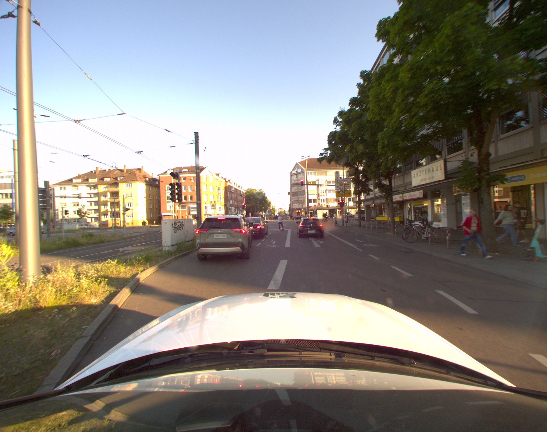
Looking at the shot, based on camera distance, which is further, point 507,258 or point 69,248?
point 69,248

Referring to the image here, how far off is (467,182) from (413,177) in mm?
9267

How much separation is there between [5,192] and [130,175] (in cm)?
4279

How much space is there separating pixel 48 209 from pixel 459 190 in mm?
39865

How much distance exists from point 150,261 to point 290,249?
5569 mm

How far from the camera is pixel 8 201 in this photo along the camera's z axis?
69990 mm

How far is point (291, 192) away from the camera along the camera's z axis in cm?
7350

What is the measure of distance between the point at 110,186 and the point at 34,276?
85.1 meters

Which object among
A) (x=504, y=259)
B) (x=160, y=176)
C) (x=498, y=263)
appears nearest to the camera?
(x=498, y=263)

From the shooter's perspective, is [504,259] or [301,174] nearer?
[504,259]

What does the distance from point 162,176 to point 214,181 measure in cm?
1681

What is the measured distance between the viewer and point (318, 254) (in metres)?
8.16

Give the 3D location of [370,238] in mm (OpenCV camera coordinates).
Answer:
(5960, 1509, 13024)

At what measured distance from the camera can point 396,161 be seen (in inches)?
420

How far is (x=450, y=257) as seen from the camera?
676cm

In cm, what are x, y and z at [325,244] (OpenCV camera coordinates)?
(256, 159, 1097)

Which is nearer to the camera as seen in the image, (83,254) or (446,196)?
(83,254)

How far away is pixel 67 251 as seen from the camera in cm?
1163

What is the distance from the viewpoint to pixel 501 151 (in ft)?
35.4

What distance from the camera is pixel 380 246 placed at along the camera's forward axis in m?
9.79

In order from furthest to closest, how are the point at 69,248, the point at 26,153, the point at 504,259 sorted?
the point at 69,248
the point at 504,259
the point at 26,153

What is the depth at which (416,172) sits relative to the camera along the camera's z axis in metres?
15.2

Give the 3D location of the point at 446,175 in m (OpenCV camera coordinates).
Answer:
(10.24, -2.34, 12.35)
